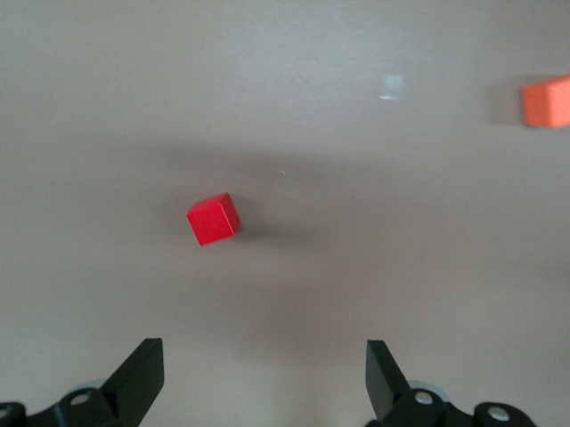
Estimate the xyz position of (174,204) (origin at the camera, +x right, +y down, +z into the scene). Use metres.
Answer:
(-0.158, -0.018, 0.480)

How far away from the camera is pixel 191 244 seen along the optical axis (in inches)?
19.65

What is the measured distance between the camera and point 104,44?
41.4 cm

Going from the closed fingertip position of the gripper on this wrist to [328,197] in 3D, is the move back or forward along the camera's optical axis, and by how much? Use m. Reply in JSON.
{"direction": "forward", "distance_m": 0.311}

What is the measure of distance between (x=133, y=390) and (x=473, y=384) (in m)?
0.630

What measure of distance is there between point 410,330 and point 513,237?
206mm

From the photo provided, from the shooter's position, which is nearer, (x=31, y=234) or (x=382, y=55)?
(x=382, y=55)

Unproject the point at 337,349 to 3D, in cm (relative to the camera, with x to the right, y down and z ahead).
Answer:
(8.1, 21.4, 55.7)

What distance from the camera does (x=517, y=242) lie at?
495 millimetres

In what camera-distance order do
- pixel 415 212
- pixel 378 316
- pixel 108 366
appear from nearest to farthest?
pixel 415 212
pixel 378 316
pixel 108 366

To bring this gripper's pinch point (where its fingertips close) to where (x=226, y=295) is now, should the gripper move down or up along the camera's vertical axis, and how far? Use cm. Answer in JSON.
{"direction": "down", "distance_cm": 5.8}

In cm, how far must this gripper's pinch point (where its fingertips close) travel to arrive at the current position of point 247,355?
43.4

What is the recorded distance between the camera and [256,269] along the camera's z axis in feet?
1.678

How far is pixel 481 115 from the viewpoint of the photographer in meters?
0.438

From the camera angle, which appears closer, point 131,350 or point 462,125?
point 462,125

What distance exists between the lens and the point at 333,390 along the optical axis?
58.6 centimetres

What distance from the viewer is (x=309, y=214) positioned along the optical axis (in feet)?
1.587

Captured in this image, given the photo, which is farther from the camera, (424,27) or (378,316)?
(378,316)

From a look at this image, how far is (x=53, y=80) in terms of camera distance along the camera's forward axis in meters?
0.428

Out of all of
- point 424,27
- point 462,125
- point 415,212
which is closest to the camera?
point 424,27

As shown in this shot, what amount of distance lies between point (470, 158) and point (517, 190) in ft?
0.276

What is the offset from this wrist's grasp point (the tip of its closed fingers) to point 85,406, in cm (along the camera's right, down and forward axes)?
(-4.8, -0.7, -6.5)

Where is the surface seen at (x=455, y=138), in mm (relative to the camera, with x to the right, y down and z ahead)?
(219, -103, 448)

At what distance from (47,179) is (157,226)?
15.9cm

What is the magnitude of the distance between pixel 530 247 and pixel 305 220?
1.083ft

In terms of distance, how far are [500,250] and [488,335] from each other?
15.0 centimetres

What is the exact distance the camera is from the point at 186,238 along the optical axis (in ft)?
1.630
